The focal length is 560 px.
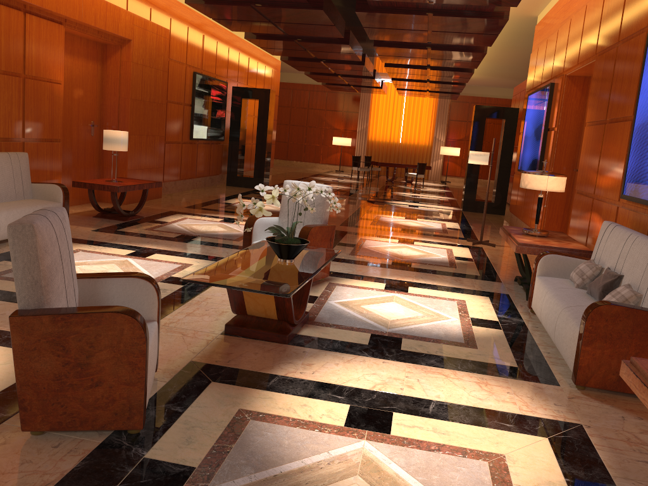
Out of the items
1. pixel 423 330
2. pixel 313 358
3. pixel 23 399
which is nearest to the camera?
pixel 23 399

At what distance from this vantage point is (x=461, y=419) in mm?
3034

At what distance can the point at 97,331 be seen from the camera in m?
2.45

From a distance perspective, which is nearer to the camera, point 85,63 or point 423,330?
point 423,330

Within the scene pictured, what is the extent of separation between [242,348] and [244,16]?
22.7ft

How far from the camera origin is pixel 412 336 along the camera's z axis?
14.0ft

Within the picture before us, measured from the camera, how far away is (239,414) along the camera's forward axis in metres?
2.87

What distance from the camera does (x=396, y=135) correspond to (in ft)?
81.1

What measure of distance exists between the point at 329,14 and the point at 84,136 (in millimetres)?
4390

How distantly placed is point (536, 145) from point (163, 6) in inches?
282

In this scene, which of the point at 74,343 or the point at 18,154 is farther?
the point at 18,154

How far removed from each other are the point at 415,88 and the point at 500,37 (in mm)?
5002

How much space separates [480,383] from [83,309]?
2386 millimetres

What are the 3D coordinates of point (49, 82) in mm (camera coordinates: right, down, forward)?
(-3714, -1868, 7592)

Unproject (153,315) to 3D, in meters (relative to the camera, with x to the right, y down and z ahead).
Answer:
(-0.95, 0.53, 3.11)

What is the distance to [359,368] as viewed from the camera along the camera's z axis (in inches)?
141

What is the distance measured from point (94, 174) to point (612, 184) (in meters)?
7.82

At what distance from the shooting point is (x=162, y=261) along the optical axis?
5.90m

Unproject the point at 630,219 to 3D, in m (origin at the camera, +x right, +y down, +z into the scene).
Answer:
(2.70, -0.01, 4.94)

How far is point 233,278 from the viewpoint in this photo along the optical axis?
3.60 meters

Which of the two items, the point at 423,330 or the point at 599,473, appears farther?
the point at 423,330

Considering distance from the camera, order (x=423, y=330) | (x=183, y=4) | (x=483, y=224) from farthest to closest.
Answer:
(x=183, y=4)
(x=483, y=224)
(x=423, y=330)

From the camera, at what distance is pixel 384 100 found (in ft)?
80.9
